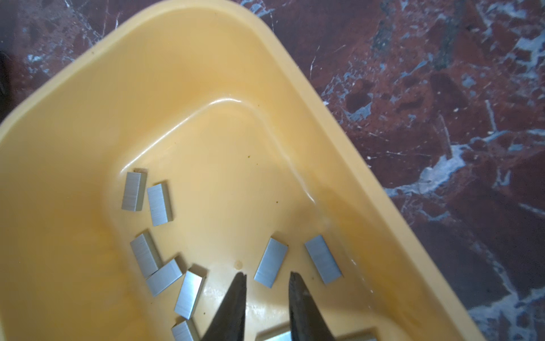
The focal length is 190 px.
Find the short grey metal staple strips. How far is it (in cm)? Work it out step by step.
Position in the image: (270, 263)
Endpoints: (262, 283), (279, 242)
Span in pixels = √((279 − 262)² + (283 − 242)²) = 44 px
Real span ≈ 2.8 cm
Depth = focal length × real span ÷ span in pixels = 190 × 2.8 ÷ 44 = 12.1 cm
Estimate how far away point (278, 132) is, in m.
0.135
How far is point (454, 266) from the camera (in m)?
0.117
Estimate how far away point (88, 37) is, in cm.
17.7
